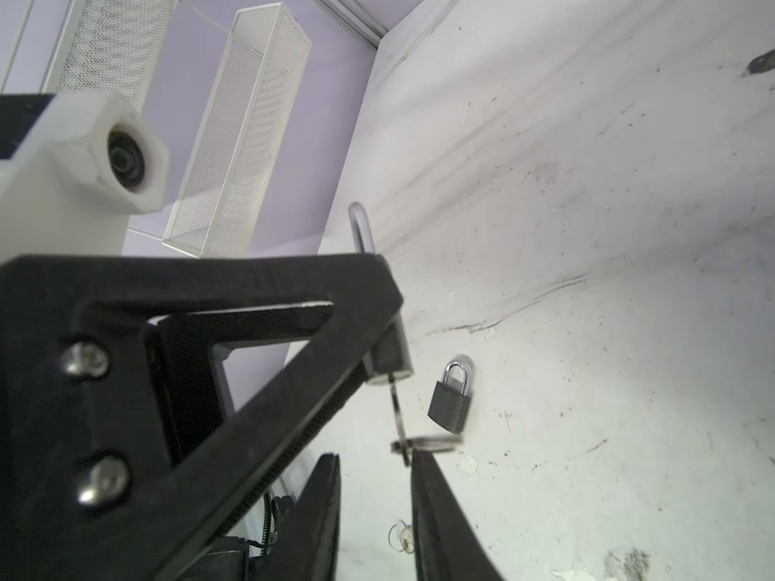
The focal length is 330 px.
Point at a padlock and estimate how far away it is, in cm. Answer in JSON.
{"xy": [450, 402], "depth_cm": 25.8}
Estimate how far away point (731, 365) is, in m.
0.150
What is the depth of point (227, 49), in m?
0.499
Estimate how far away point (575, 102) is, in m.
0.250
